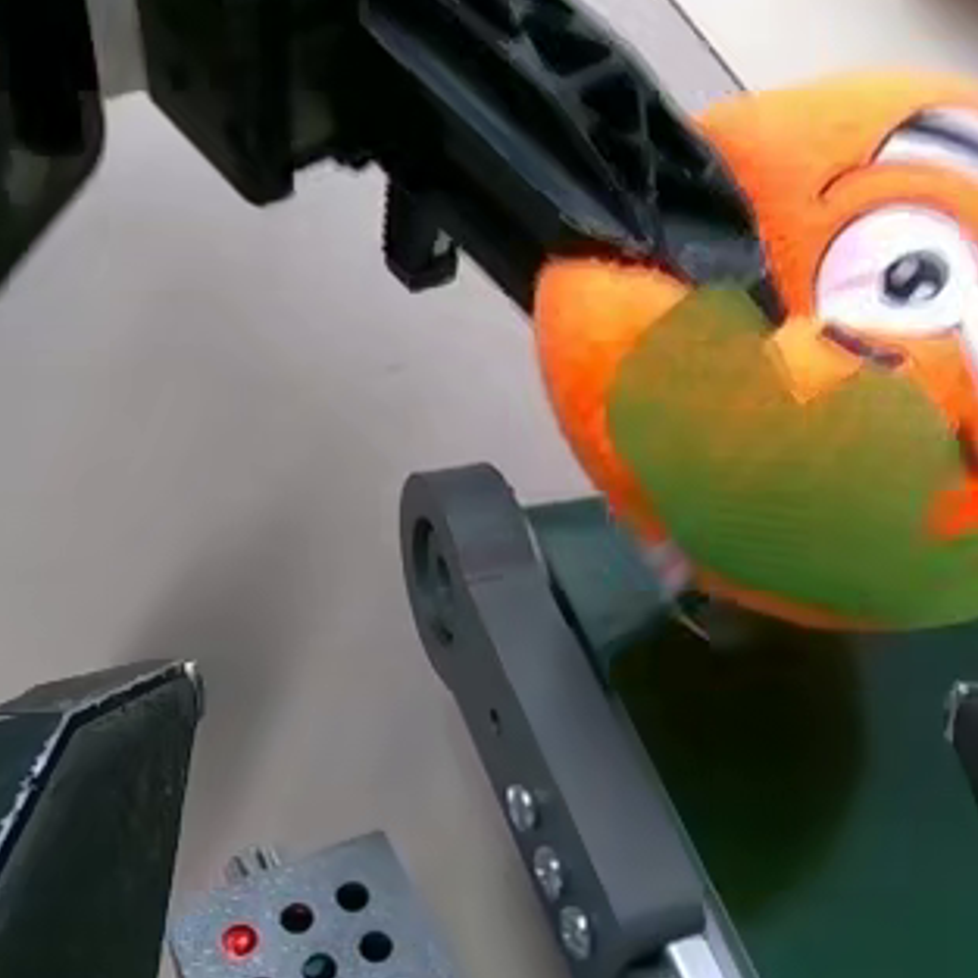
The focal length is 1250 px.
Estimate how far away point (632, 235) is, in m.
0.149
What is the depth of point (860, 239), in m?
0.152
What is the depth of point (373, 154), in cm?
17.9
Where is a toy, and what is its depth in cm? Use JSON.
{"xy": [860, 460], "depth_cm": 14.4}
